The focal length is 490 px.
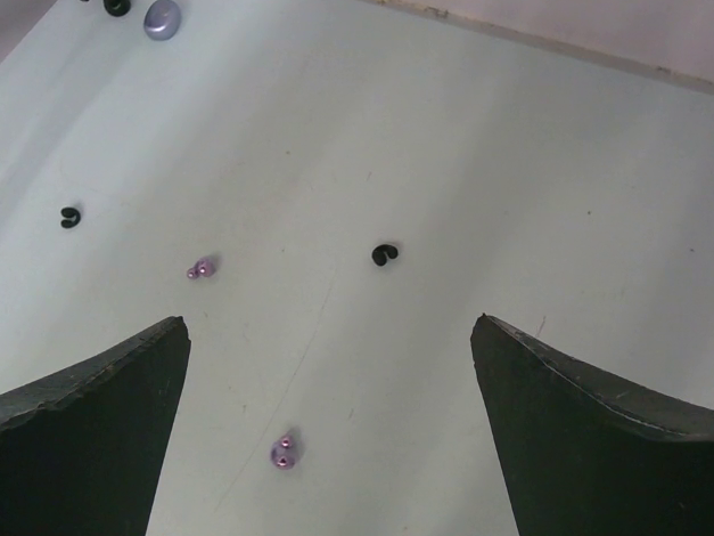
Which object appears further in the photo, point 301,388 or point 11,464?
point 301,388

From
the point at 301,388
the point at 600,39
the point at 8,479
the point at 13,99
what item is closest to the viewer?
the point at 8,479

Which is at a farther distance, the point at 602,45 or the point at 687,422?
the point at 602,45

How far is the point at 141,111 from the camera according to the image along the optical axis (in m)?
0.641

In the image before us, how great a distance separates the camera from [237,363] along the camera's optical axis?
1.610 ft

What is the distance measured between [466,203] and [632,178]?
16.7cm

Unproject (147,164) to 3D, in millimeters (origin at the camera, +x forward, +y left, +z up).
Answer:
(605, 265, 130)

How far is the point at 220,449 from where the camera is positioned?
46.1cm

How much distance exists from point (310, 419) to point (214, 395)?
10.1 cm

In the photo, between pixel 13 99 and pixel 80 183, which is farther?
pixel 13 99

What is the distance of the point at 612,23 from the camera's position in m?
0.542

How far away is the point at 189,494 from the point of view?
449 mm

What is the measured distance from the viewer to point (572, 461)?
0.298ft

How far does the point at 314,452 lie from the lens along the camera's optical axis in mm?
449

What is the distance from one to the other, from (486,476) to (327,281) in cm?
23.4

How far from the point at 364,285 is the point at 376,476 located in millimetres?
180

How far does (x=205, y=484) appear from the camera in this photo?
451mm

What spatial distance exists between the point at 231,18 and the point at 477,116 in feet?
1.256

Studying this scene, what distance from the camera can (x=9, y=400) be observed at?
0.080 m

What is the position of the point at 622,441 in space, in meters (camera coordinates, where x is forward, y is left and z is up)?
(0.076, -0.040, -0.026)

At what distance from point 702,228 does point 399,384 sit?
32.4cm

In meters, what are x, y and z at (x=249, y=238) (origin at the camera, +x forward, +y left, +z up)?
(0.543, 0.120, 0.032)

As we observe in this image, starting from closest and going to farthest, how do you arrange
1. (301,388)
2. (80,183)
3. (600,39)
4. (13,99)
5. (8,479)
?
(8,479) < (301,388) < (600,39) < (80,183) < (13,99)
